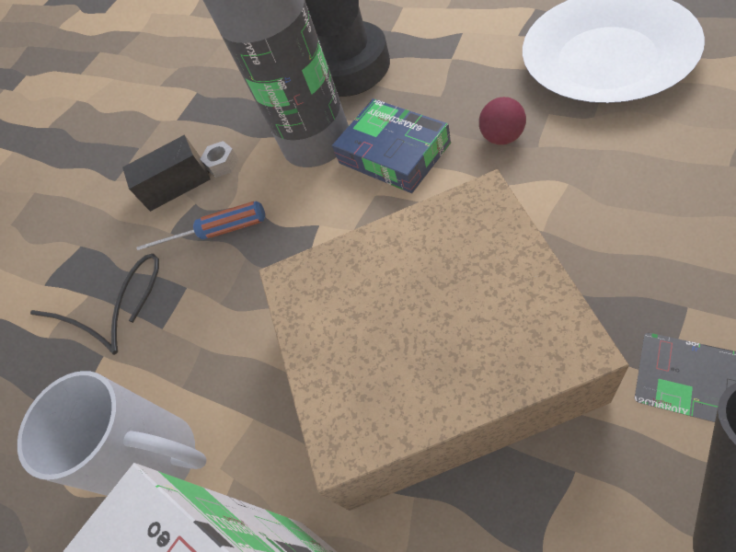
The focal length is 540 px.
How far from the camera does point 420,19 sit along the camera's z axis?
0.639 m

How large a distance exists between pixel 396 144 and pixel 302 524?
1.091ft

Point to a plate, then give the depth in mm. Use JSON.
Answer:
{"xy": [613, 48], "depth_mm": 540}

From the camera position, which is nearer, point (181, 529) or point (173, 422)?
point (181, 529)

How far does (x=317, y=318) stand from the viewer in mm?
379

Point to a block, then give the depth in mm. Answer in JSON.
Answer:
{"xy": [166, 173], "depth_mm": 554}

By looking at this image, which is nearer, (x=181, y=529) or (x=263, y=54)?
(x=181, y=529)

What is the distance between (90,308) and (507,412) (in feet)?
1.363

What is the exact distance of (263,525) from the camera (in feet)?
0.905

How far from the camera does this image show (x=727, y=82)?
19.37 inches

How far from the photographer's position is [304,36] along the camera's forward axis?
451 mm

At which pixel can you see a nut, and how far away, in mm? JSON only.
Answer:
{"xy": [219, 159], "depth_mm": 571}

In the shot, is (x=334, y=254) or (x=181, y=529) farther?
(x=334, y=254)

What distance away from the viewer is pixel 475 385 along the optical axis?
1.082ft

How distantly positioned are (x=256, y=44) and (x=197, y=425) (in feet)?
1.022

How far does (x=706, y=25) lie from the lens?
532mm

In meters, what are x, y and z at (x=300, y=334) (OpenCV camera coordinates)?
(-0.047, 0.041, 0.376)

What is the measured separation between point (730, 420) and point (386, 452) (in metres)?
0.178

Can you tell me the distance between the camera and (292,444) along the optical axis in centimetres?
41.4

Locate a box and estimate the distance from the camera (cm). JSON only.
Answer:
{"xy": [393, 144], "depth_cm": 51.0}

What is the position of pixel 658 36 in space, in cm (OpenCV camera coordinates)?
(28.4, -23.5, 53.0)
